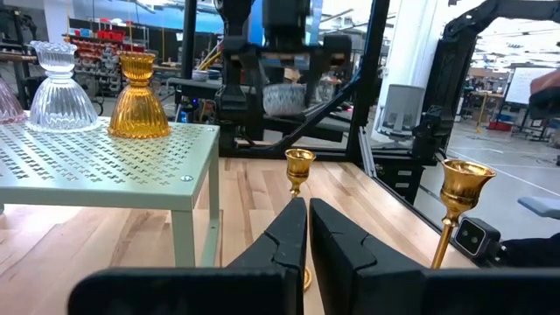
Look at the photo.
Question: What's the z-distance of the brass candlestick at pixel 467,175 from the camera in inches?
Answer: Looks like 7.2 inches.

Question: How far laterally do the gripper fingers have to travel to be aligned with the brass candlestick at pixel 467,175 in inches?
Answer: 4.3 inches to the right, roughly.

